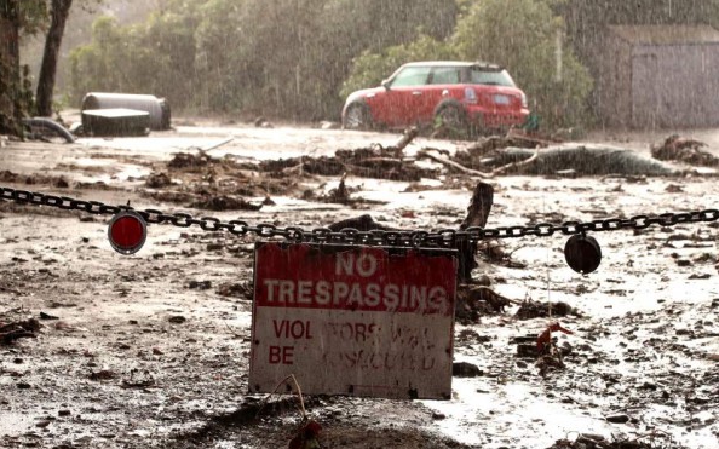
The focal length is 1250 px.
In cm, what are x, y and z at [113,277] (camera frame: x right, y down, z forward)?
(-159, 34, 805)

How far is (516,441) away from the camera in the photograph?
470 centimetres

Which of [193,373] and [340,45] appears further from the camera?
[340,45]

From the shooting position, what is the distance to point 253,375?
4562 millimetres

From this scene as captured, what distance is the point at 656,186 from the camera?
16348mm

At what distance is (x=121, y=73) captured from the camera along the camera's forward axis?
47304 mm

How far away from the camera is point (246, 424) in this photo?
15.9 ft

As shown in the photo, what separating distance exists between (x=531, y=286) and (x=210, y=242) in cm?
269

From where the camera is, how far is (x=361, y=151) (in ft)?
59.7

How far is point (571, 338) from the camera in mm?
6642

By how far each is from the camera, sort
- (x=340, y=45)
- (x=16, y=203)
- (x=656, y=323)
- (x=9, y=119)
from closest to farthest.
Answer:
(x=656, y=323)
(x=16, y=203)
(x=9, y=119)
(x=340, y=45)

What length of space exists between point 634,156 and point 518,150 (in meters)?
1.82

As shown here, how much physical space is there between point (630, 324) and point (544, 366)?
4.40 ft

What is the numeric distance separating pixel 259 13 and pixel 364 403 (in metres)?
39.1

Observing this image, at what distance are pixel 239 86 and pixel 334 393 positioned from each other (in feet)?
130

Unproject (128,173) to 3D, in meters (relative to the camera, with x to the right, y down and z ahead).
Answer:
(-2.97, -0.65, 16.01)

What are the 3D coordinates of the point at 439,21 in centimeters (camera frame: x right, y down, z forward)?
(254, -641, 3922)

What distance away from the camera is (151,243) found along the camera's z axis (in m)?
9.62

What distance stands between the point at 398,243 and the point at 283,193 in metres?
9.66

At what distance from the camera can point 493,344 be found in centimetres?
649

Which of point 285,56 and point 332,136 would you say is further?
point 285,56

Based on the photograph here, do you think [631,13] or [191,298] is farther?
[631,13]

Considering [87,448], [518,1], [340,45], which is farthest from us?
[340,45]
